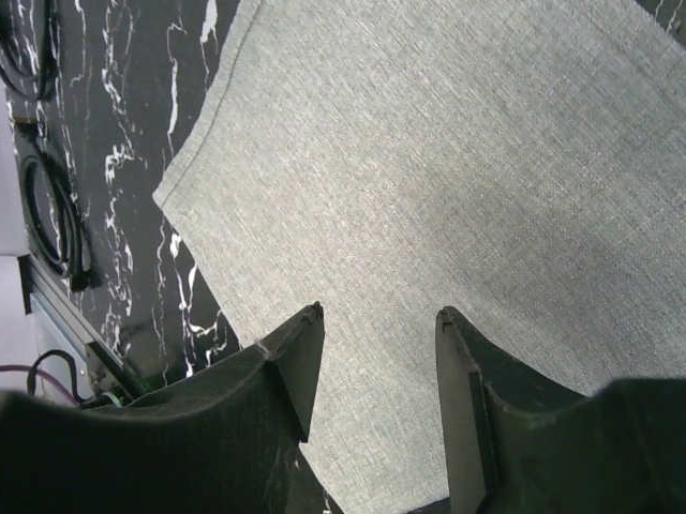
<question>How far apart are the fingertips and the cloth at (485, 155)? Tell me briefly.</question>
<answer>2.8 in from the fingertips.</answer>
